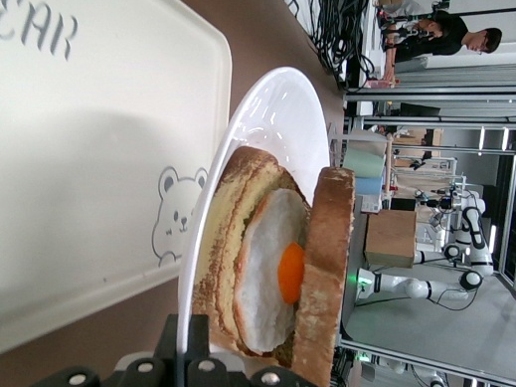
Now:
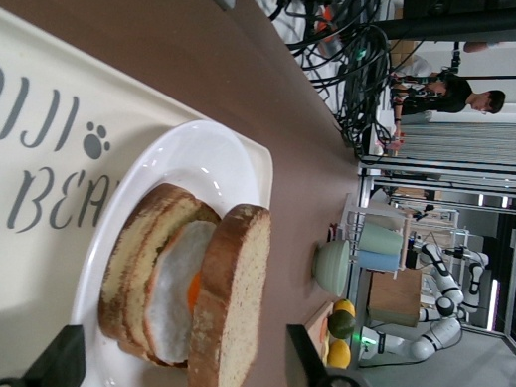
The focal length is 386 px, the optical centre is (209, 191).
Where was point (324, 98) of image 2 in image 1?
[295, 13]
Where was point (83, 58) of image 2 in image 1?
out of view
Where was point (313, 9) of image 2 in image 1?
out of view
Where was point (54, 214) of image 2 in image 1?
out of view
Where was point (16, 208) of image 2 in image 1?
out of view
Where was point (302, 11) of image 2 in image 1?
out of view
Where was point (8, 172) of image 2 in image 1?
out of view
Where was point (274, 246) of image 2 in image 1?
hidden
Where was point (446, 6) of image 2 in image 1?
out of view
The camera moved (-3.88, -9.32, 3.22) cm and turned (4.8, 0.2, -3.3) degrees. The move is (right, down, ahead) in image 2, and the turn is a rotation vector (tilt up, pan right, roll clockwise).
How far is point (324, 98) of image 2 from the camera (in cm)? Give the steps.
Same point in image 1: (295, 13)
Lens distortion: small
Without the rotation = (295, 13) rotated by (-4.8, -0.2, 3.3) degrees = (300, 56)
Disparity in y = 56 - 98 = -42 px
Pixels from centre = 56 - 191 = -135 px
Depth = (focal length * move down - pixels from centre * move ahead) / disparity = (386 * (-9.32) - (-135) * 3.22) / (-42) = (-3597.52 - (-434.7)) / (-42) = -3162.82 / (-42) = 75.3 cm
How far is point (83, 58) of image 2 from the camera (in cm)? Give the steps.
Same point in image 1: out of view, so can't triangulate
Estimated depth ~ 18.4 cm
